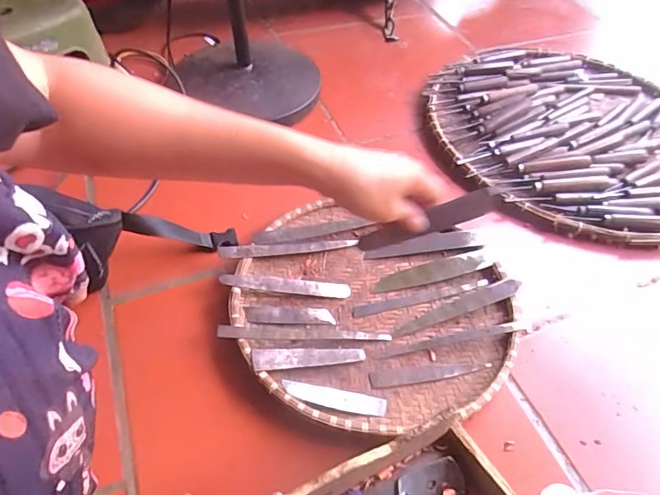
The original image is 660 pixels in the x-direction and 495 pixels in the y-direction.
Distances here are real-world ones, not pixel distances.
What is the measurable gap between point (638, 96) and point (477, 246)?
527mm

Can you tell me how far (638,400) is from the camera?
50.6 cm

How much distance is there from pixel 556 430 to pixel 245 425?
1.080 feet

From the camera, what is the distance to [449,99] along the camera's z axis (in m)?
0.839

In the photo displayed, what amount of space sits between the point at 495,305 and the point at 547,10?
34.84 inches

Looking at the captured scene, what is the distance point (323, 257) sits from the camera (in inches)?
24.53

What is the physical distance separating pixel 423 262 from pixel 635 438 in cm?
29.9

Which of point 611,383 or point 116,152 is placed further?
point 611,383

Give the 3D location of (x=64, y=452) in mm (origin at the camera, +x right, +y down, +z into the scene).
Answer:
(-99, 76, 174)

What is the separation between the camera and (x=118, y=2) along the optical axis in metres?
0.954

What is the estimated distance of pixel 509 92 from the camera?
83.7 cm

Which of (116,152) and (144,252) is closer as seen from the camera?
(116,152)

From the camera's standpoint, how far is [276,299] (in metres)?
0.576

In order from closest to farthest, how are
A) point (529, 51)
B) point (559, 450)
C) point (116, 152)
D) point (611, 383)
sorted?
1. point (116, 152)
2. point (559, 450)
3. point (611, 383)
4. point (529, 51)

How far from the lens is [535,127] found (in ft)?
2.518

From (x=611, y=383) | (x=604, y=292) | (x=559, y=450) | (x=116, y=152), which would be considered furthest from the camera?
(x=604, y=292)

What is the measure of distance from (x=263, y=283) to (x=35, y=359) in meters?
0.423

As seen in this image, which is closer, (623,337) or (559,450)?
(559,450)

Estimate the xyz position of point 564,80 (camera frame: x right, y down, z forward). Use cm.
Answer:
(45.3, -32.2, 88.4)

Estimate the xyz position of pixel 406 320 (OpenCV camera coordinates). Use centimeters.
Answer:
(9.3, 8.9, 56.4)

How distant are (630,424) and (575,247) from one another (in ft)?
0.823

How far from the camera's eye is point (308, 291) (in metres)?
0.579

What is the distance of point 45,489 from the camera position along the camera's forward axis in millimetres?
170
